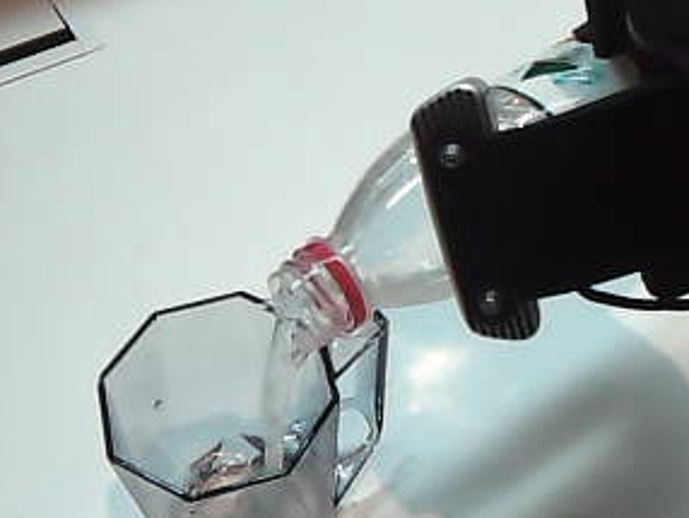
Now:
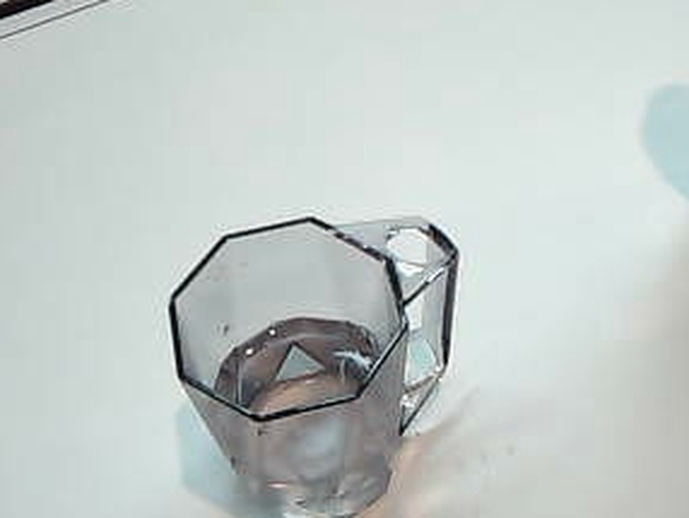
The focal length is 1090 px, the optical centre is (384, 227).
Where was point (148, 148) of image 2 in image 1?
[77, 220]
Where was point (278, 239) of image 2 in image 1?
[208, 317]
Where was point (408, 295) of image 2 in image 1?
[339, 367]
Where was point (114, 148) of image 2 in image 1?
[43, 221]
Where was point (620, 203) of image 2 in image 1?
hidden
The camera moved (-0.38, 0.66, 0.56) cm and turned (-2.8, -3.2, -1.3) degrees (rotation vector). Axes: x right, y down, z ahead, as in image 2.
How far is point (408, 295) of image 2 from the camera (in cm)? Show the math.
Match in image 1: (339, 367)
Lens distortion: small
Corrected for the turn = (339, 367) rotated by (2.8, 3.2, 1.3) degrees = (397, 313)
Disparity in y = 313 − 295 = 18 px
Pixels from centre = 313 − 227 = 86 px
Depth = (focal length × move down − pixels from centre × move ahead) ÷ disparity = (1090 × 0.66 − 86 × 0.56) ÷ 18 = (719.4 − 48.16) ÷ 18 = 671.24 ÷ 18 = 37.3 cm
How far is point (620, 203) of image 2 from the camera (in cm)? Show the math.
Match in image 1: hidden, so can't triangulate
Depth by eye ≈ 51.7 cm
